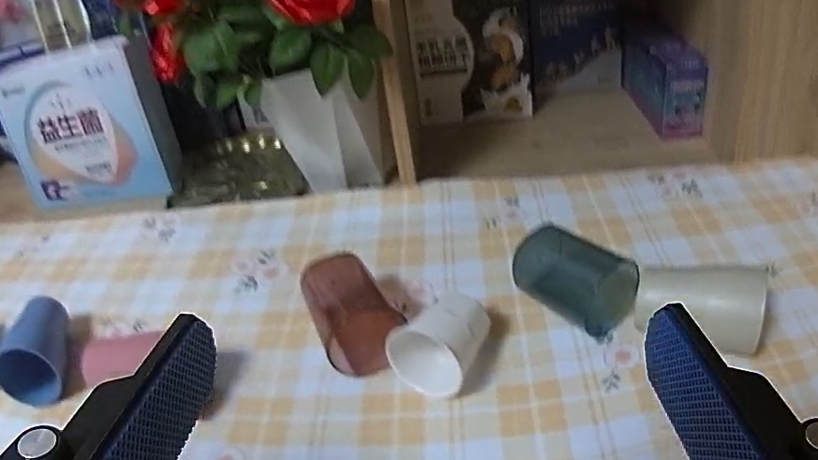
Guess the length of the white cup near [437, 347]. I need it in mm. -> 83 millimetres
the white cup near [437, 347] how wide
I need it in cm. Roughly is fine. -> 6 centimetres
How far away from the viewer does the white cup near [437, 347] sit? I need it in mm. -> 428 millimetres
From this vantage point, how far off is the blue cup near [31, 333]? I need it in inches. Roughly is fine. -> 17 inches
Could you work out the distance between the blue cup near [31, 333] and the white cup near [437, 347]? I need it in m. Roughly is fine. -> 0.37 metres
